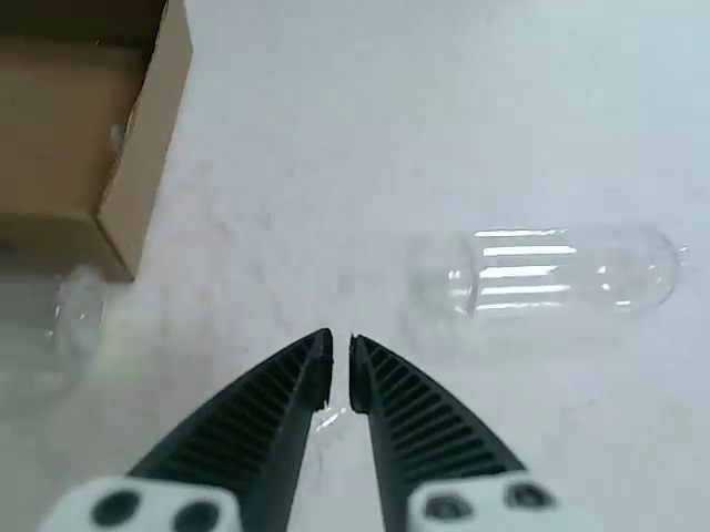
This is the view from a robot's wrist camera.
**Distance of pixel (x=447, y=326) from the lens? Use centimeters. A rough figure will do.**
around 23 cm

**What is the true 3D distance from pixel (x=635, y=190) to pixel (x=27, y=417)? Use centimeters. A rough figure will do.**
around 33 cm

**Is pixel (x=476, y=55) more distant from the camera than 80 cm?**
no

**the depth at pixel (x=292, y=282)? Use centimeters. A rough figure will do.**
around 24 cm

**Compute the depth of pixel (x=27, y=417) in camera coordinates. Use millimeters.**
around 191 mm

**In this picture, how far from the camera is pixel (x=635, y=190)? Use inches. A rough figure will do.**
around 12 in

